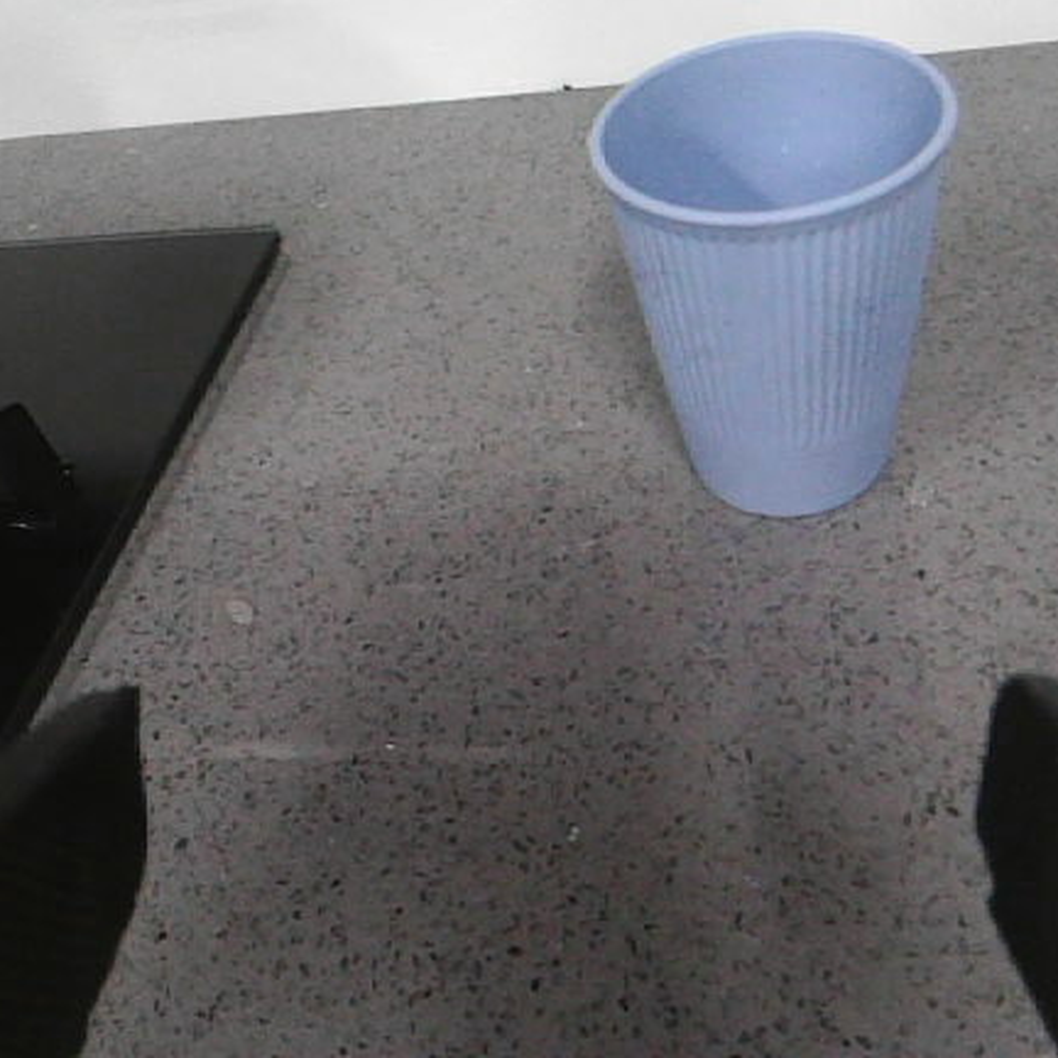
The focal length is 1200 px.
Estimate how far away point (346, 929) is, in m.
0.265
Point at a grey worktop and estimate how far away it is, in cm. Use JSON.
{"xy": [517, 694], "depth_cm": 30.1}
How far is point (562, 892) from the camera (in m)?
0.262
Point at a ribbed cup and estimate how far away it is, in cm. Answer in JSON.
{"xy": [775, 277], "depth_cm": 25.3}
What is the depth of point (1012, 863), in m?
0.102
